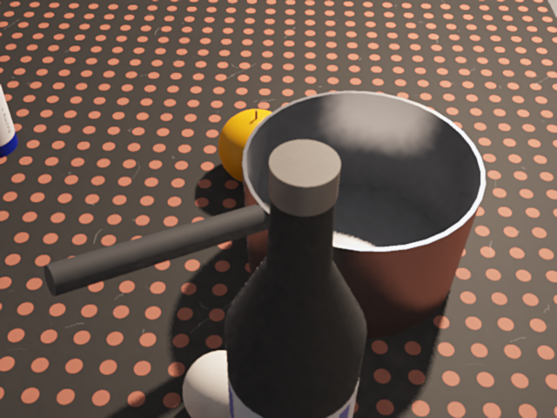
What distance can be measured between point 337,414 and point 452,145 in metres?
0.320

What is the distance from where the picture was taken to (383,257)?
0.511 metres

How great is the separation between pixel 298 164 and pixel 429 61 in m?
0.657

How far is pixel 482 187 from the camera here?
0.555 meters

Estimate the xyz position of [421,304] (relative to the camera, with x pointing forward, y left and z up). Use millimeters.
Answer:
(576, -119, -79)

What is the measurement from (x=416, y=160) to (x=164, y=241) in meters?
0.287

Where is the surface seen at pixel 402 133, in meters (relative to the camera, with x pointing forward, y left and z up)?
(0.660, -0.118, 0.072)

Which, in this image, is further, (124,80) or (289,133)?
(124,80)

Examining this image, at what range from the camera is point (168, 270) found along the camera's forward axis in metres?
0.638

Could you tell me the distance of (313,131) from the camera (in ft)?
2.186

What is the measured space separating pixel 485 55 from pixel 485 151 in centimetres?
20.1

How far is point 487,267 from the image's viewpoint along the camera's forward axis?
64.7cm

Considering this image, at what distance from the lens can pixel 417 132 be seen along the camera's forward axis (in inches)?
25.57

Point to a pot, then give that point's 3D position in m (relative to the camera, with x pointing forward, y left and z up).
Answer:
(377, 205), at (0.698, -0.099, 0.004)

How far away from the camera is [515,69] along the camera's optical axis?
2.903 ft

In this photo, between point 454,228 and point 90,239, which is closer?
point 454,228

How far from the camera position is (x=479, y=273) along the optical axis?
642mm

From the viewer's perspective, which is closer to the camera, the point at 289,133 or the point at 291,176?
the point at 291,176
